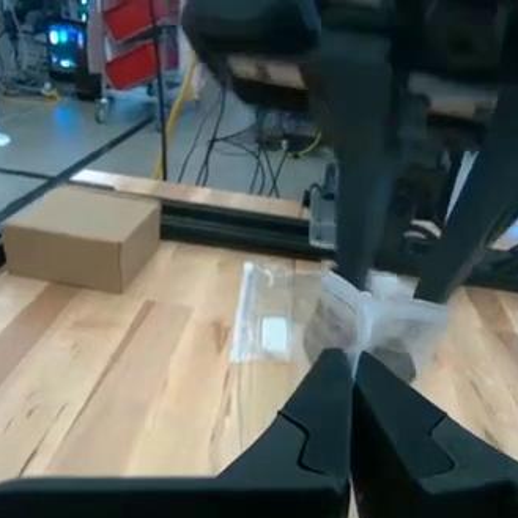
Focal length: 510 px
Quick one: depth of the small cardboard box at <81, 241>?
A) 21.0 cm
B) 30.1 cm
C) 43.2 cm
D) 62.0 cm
C
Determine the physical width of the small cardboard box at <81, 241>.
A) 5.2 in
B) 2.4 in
A
